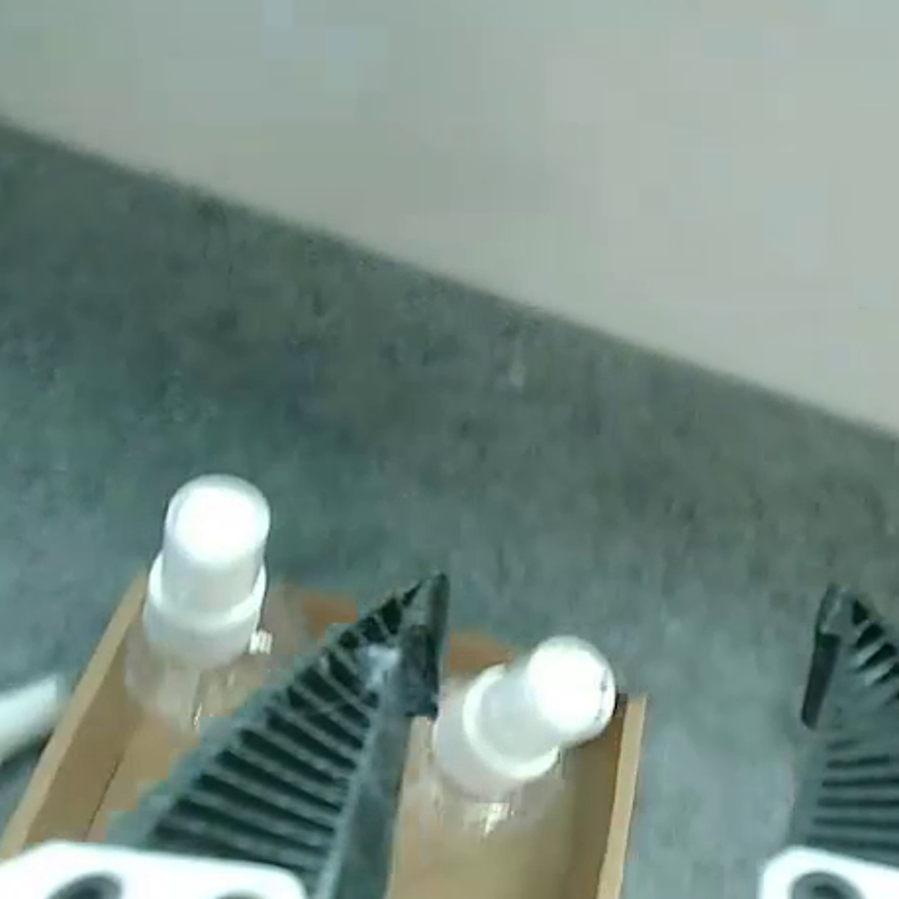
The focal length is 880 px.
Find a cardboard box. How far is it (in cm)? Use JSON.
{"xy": [102, 757], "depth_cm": 25.5}
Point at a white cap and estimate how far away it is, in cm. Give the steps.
Location: (506, 727)
Opposite edges: (492, 669), (555, 763)
Size in the image = √((555 - 492)² + (763 - 669)²) = 113 px
Physical size ≈ 2.2 cm
Depth = focal length × physical size / size in the image = 880 × 2.2 / 113 = 17.1 cm
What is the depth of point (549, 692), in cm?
15.9
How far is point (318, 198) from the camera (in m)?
0.379
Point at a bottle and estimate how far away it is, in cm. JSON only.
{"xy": [214, 629], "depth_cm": 17.8}
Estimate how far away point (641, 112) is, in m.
0.298
